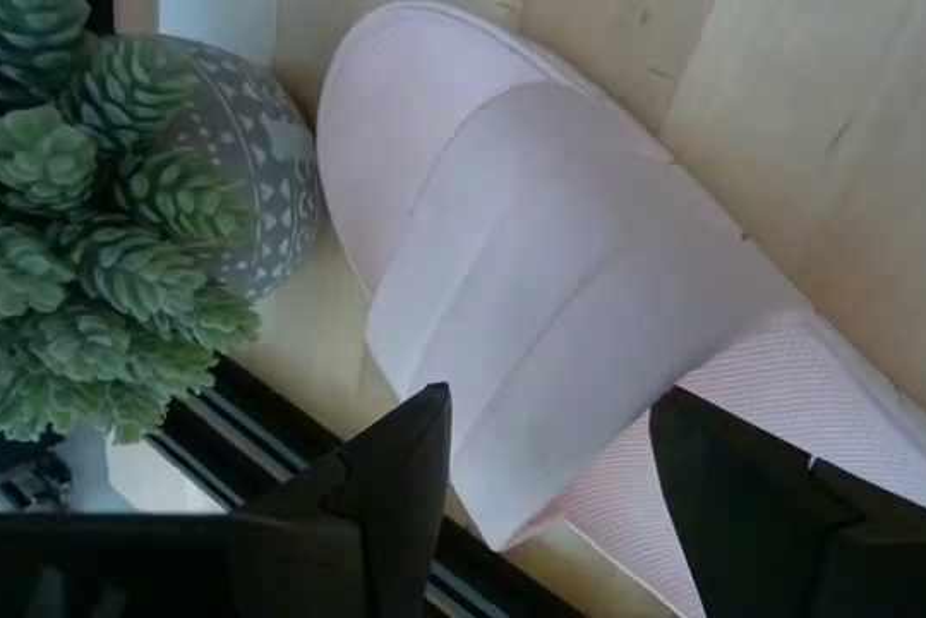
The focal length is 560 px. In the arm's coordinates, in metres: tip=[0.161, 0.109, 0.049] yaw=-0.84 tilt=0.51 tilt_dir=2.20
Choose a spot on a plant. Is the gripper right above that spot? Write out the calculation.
Plant: at (88, 320)
Where the gripper would land: (555, 394)
Offset right in the image ~ -0.103 m
Offset up in the image ~ 0.011 m
Image right, in the arm's axes = (cos(yaw), sin(yaw)) = (cos(-0.84), sin(-0.84)) = (0.667, -0.745)
Image up, in the arm's axes = (-sin(yaw), cos(yaw)) = (0.745, 0.667)
Move = offset right * image right + offset up * image up = -0.103 * (0.667, -0.745) + 0.011 * (0.745, 0.667) = (-0.061, 0.084) m
New position = tip + move = (0.161, 0.109) + (-0.061, 0.084) = (0.100, 0.193) m
Distance to move = sqrt((-0.061)**2 + 0.084**2) = 0.104 m
Lined up (within 0.02 m)? 0.104 >= 0.02, so no
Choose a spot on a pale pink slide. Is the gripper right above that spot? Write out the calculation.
Pale pink slide: at (575, 290)
Where the gripper would land: (555, 394)
Offset right in the image ~ 0.002 m
Offset up in the image ~ 0.021 m
Image right, in the arm's axes = (cos(yaw), sin(yaw)) = (cos(-0.84), sin(-0.84)) = (0.667, -0.745)
Image up, in the arm's axes = (-sin(yaw), cos(yaw)) = (0.745, 0.667)
Move = offset right * image right + offset up * image up = 0.002 * (0.667, -0.745) + 0.021 * (0.745, 0.667) = (0.017, 0.013) m
New position = tip + move = (0.161, 0.109) + (0.017, 0.013) = (0.178, 0.122) m
Distance to move = sqrt(0.017**2 + 0.013**2) = 0.021 m
Lined up (within 0.02 m)? 0.021 >= 0.02, so no
